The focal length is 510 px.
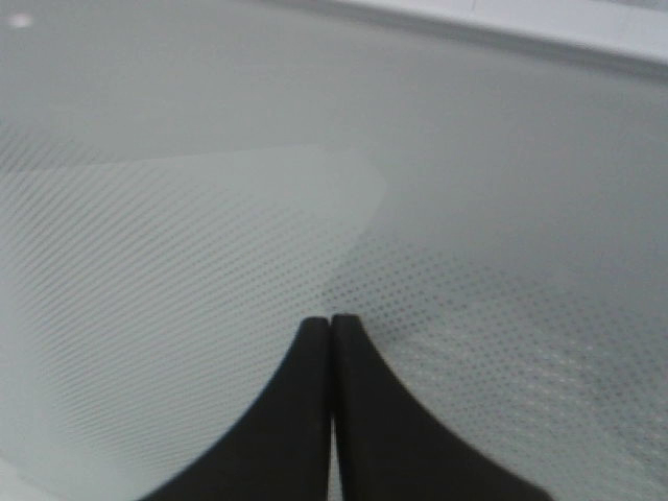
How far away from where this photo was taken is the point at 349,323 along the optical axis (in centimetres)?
11.3

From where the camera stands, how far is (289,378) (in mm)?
90

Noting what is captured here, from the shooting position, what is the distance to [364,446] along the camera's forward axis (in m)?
0.070

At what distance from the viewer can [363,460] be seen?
0.067 meters

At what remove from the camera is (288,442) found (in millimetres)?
72

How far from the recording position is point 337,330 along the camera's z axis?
0.353 feet

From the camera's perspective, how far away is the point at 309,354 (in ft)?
0.320

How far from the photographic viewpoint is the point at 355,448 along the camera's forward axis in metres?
0.071
